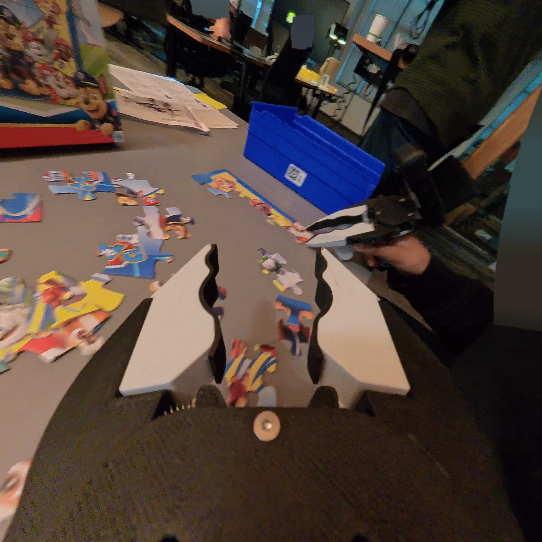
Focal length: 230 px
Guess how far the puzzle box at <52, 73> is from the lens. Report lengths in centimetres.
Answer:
Depth: 25.2 centimetres.
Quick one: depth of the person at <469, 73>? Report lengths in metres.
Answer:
Around 0.614 metres.
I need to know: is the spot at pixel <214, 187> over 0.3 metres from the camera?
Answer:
yes
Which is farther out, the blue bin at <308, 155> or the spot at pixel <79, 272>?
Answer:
The farther one is the blue bin at <308, 155>.
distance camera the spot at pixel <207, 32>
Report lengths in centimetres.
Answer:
Close to 205.1 centimetres.
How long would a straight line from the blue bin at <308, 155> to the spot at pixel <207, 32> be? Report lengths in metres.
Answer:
Approximately 2.600 metres.
